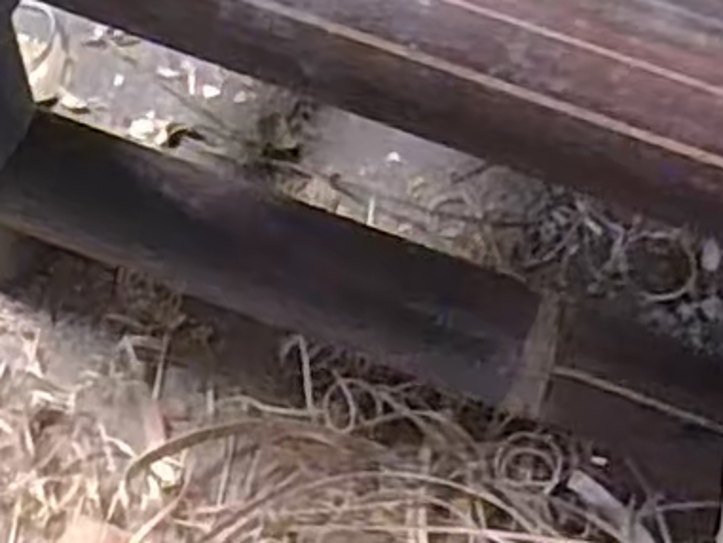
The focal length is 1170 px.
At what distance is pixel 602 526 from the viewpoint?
0.635m

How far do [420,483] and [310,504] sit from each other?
0.062 m

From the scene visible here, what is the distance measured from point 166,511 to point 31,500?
0.252ft

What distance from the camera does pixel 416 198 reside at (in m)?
0.756

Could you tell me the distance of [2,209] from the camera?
0.604m

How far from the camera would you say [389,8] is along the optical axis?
387 millimetres

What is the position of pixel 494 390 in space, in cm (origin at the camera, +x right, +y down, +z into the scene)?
(6.8, 6.2, 61.2)

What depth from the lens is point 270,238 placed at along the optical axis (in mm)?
625

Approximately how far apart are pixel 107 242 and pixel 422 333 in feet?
0.584

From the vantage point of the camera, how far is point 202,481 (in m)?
0.663

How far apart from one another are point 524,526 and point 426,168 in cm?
25.8

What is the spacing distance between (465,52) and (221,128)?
0.392 meters

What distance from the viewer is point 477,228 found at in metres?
0.747

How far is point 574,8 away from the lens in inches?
15.35

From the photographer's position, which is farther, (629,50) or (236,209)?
(236,209)

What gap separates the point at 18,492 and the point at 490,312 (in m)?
0.279

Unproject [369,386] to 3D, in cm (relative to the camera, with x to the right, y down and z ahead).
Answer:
(0.4, 6.3, 63.7)

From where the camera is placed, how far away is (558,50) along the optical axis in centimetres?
38.4

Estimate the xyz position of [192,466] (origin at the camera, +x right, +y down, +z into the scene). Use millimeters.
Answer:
(-98, 112, 664)

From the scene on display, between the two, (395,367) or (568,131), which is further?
(395,367)
